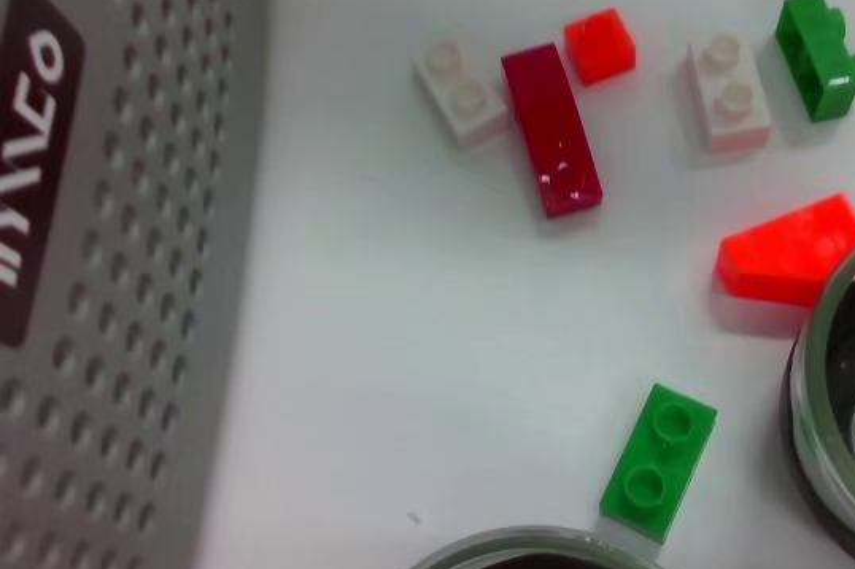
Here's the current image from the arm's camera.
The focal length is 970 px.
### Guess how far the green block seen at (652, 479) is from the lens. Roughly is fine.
The green block seen at (652, 479) sits about 21cm away.

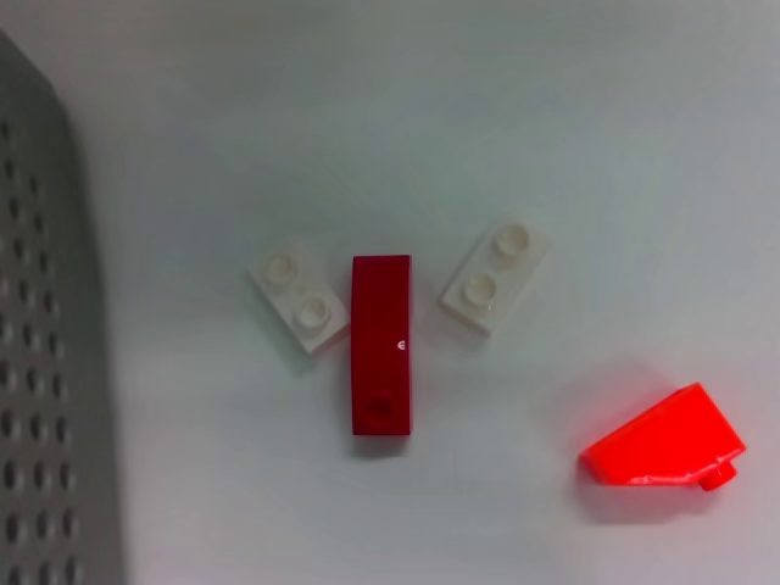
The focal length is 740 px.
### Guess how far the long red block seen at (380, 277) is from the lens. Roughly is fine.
The long red block seen at (380, 277) sits about 20cm away.

